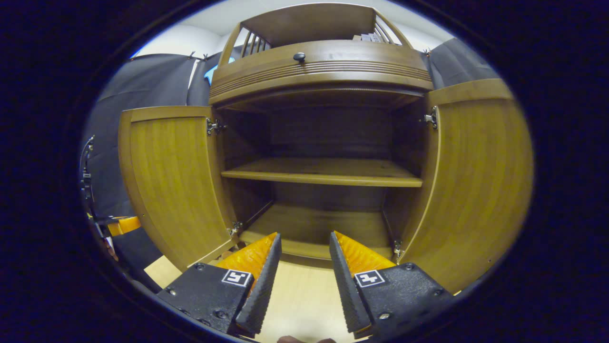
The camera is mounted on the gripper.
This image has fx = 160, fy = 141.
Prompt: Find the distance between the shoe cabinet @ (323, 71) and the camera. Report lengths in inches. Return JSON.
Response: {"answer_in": 9.4}

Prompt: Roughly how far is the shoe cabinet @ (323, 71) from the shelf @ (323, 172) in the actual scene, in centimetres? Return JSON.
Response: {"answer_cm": 26.8}

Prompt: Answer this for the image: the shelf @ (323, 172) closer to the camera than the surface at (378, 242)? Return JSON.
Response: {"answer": true}

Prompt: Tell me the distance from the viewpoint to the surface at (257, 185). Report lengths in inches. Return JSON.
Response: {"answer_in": 24.5}

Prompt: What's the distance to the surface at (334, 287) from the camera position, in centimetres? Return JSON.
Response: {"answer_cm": 36.0}

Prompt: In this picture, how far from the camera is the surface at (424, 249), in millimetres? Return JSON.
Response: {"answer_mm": 230}

